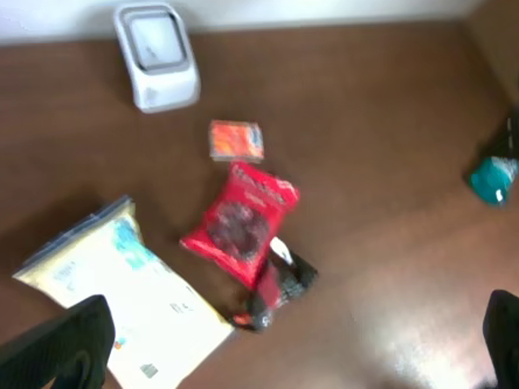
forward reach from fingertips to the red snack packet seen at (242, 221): 14.9 inches
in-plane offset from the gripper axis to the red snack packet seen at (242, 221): left 3.2 inches and down 8.4 inches
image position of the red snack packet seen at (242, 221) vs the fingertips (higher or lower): higher
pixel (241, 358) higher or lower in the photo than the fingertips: lower
